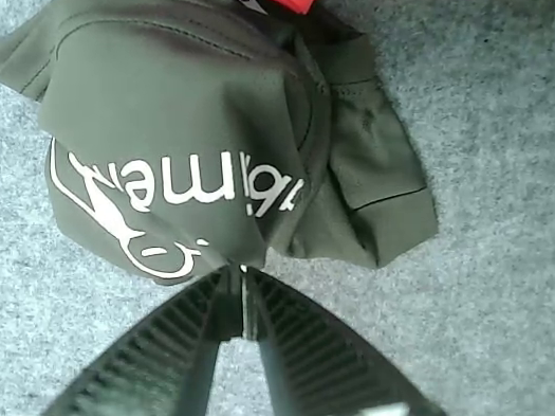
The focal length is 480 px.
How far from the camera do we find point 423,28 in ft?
0.64

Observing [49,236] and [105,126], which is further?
[49,236]

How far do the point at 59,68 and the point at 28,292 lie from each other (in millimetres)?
140

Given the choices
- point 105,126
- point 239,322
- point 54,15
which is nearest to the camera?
point 239,322

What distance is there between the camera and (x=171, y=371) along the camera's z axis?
8.8cm

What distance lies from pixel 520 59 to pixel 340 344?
0.15 metres

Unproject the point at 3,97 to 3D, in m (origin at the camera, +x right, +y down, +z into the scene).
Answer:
(-0.128, -0.051, 0.220)

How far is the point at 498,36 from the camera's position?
0.19 meters

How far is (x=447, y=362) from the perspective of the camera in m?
0.24

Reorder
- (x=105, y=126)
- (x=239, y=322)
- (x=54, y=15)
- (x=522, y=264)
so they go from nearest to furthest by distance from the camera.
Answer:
(x=239, y=322), (x=105, y=126), (x=54, y=15), (x=522, y=264)

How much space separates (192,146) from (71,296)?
161 millimetres

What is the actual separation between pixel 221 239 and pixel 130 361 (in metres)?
0.05

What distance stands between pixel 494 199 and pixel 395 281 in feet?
0.19

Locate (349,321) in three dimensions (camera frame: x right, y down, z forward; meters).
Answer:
(0.035, 0.056, 0.237)

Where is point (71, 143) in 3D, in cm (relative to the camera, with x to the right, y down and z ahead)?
(-6.7, -2.1, 15.3)

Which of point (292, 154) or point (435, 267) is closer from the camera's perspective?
point (292, 154)

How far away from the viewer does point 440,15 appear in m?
0.19

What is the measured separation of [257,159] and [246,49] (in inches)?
1.32

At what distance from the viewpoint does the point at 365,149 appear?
0.660 ft

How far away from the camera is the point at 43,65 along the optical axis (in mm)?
191

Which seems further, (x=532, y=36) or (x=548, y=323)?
(x=548, y=323)

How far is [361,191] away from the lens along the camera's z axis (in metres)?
0.20

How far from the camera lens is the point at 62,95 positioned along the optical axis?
6.23 inches
